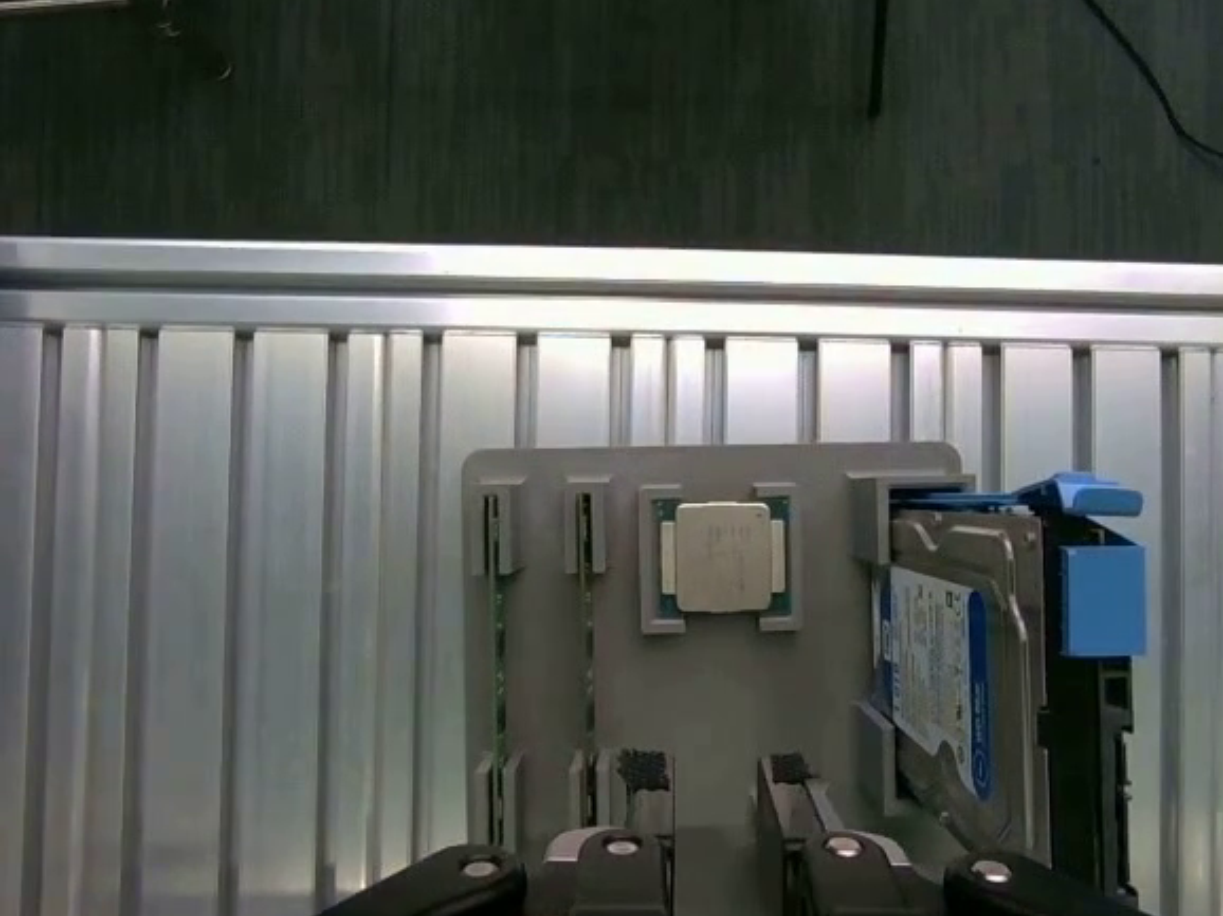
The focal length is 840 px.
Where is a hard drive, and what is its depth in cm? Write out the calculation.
Position in the image: (961, 589)
Opposite edges: (956, 512), (963, 841)
Apparent span = sqrt((963 - 956)^2 + (841 - 512)^2) = 329 px
Real span ≈ 9.8 cm
Distance = focal length * real span / apparent span = 840 * 9.8 / 329 = 25.0 cm
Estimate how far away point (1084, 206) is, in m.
1.247
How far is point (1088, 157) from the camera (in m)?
1.254
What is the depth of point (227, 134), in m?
1.184
